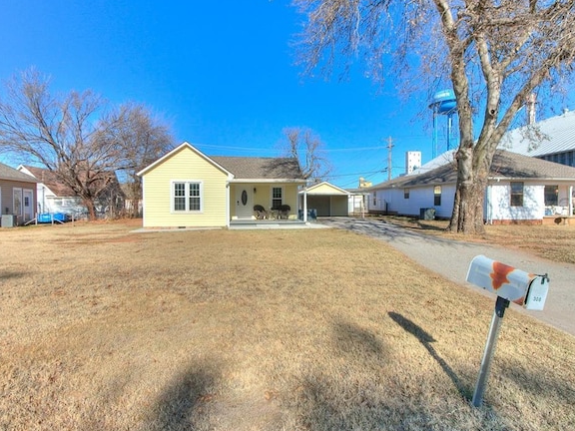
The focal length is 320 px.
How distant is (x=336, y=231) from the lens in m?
14.5

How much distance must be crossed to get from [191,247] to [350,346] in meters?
7.64

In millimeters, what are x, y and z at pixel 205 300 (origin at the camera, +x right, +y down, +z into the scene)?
(-1150, 1198, 4589)

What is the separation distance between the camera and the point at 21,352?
10.0 feet

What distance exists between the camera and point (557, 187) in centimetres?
1937

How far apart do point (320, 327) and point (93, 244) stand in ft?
32.8

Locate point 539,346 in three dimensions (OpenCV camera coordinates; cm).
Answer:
(244, 127, 307)

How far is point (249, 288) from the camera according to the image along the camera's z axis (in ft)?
17.0

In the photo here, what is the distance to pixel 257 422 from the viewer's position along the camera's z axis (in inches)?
81.6

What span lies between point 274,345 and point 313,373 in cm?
62

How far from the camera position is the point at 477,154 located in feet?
41.6

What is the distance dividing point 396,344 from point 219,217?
602 inches

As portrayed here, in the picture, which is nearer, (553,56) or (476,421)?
(476,421)

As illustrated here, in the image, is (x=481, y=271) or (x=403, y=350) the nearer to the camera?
(x=481, y=271)

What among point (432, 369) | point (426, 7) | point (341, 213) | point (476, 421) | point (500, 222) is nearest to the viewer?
point (476, 421)

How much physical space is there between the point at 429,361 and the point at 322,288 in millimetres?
2451

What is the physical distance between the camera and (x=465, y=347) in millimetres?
3064

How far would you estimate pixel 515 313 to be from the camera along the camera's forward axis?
406 cm

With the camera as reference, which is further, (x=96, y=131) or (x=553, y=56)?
(x=96, y=131)

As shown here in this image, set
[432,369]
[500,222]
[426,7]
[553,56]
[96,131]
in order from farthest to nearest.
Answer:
1. [96,131]
2. [500,222]
3. [426,7]
4. [553,56]
5. [432,369]

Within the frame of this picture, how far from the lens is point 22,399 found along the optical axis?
235 centimetres

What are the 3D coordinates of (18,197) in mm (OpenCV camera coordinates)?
(-17456, -1192, 21636)

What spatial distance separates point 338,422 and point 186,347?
1.67 meters
